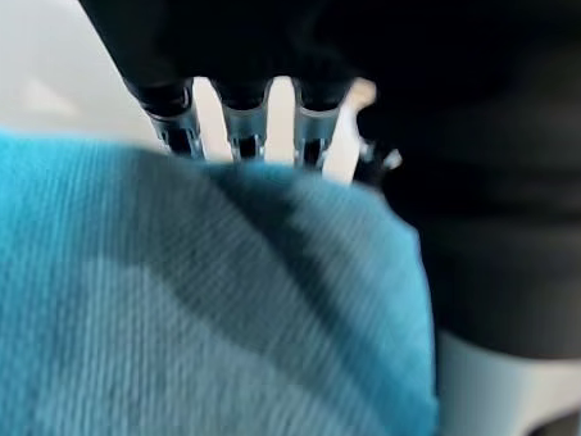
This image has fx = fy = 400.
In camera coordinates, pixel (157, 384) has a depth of 0.086 metres.
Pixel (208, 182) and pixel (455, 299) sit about 0.082 metres from each other.
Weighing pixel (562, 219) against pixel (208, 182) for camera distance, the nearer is pixel (562, 219).
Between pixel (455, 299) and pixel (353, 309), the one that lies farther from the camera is pixel (353, 309).
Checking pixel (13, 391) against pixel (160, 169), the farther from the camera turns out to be pixel (160, 169).
